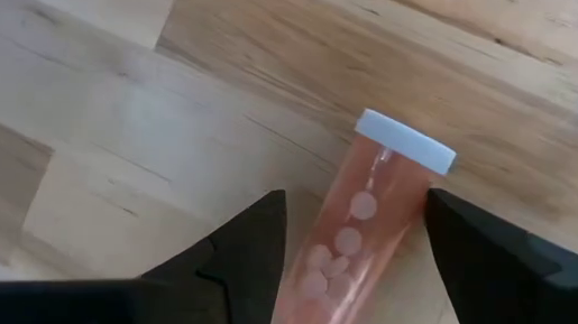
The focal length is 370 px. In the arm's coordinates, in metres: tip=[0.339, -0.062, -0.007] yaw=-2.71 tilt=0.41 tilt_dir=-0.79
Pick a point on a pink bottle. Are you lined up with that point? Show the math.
Pink bottle: pixel (357, 218)
Where the gripper would land: (363, 202)
Error right in the picture ≈ -0.001 m
Error up in the picture ≈ -0.005 m
Picture right, in the arm's axes = (cos(yaw), sin(yaw)) = (cos(-2.71), sin(-2.71)) = (-0.908, -0.418)
Picture up, in the arm's axes = (-sin(yaw), cos(yaw)) = (0.418, -0.908)
Move = error right × picture right + error up × picture up = -0.001 × (-0.908, -0.418) + (-0.005) × (0.418, -0.908) = (-0.001, 0.005) m
Target = tip + move = (0.339, -0.062) + (-0.001, 0.005) = (0.338, -0.057) m
Distance to move = √((-0.001)² + 0.005²) = 0.005 m
Lined up (within 0.02 m)? 0.005 < 0.02, so yes
